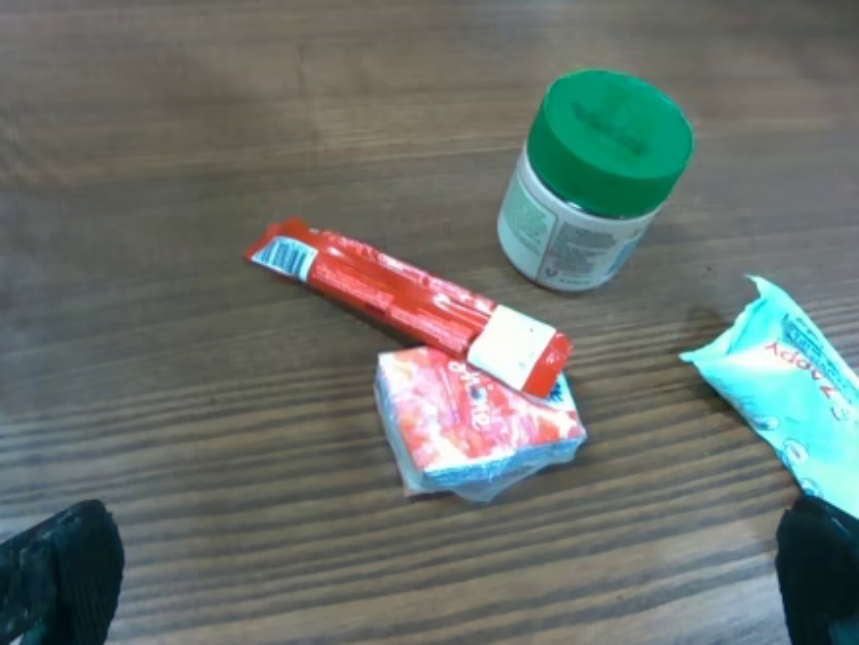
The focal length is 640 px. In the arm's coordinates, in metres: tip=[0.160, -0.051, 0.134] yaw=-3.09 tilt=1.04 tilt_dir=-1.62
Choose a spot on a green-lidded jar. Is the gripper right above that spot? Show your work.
Green-lidded jar: pixel (610, 146)
Where the gripper would land: (376, 639)
Offset right in the picture ≈ 0.076 m
Offset up in the picture ≈ 0.169 m
Picture right, in the arm's axes = (cos(yaw), sin(yaw)) = (cos(-3.09), sin(-3.09)) = (-0.999, -0.052)
Picture up, in the arm's axes = (-sin(yaw), cos(yaw)) = (0.052, -0.999)
Move = offset right × picture right + offset up × picture up = 0.076 × (-0.999, -0.052) + 0.169 × (0.052, -0.999) = (-0.067, -0.173) m
Target = tip + move = (0.160, -0.051) + (-0.067, -0.173) = (0.093, -0.224) m
Distance to move = √((-0.067)² + (-0.173)²) = 0.186 m
Lined up (within 0.02 m)? 0.186 ≥ 0.02, so no
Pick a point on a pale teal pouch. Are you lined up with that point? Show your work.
Pale teal pouch: pixel (854, 455)
Where the gripper would land: (376, 639)
Offset right in the picture ≈ 0.197 m
Offset up in the picture ≈ 0.072 m
Picture right, in the arm's axes = (cos(yaw), sin(yaw)) = (cos(-3.09), sin(-3.09)) = (-0.999, -0.052)
Picture up, in the arm's axes = (-sin(yaw), cos(yaw)) = (0.052, -0.999)
Move = offset right × picture right + offset up × picture up = 0.197 × (-0.999, -0.052) + 0.072 × (0.052, -0.999) = (-0.193, -0.082) m
Target = tip + move = (0.160, -0.051) + (-0.193, -0.082) = (-0.033, -0.133) m
Distance to move = √((-0.193)² + (-0.082)²) = 0.210 m
Lined up (within 0.02 m)? 0.210 ≥ 0.02, so no
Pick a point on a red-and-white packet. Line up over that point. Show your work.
Red-and-white packet: pixel (482, 333)
Where the gripper would land: (376, 639)
Offset right in the picture ≈ 0.032 m
Offset up in the picture ≈ 0.105 m
Picture right, in the arm's axes = (cos(yaw), sin(yaw)) = (cos(-3.09), sin(-3.09)) = (-0.999, -0.052)
Picture up, in the arm's axes = (-sin(yaw), cos(yaw)) = (0.052, -0.999)
Move = offset right × picture right + offset up × picture up = 0.032 × (-0.999, -0.052) + 0.105 × (0.052, -0.999) = (-0.027, -0.107) m
Target = tip + move = (0.160, -0.051) + (-0.027, -0.107) = (0.133, -0.158) m
Distance to move = √((-0.027)² + (-0.107)²) = 0.110 m
Lined up before moving (within 0.02 m)? 0.110 ≥ 0.02, so no
